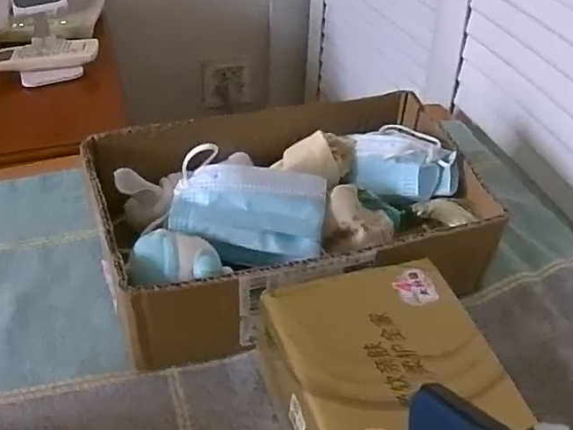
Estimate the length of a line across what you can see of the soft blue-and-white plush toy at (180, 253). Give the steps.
Real size ≈ 4.4 cm
Opposite edges: (128, 261), (215, 249)
Size in the image = √((215 - 128)² + (261 - 249)²) = 88 px
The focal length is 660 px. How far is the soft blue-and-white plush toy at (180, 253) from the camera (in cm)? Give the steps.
Depth = focal length × real size / size in the image = 660 × 4.4 / 88 = 33.0 cm
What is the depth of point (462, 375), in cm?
26.9
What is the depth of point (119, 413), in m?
0.335
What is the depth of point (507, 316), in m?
0.366
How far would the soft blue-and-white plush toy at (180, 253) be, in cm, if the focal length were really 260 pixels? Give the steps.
Depth = focal length × real size / size in the image = 260 × 4.4 / 88 = 13.0 cm
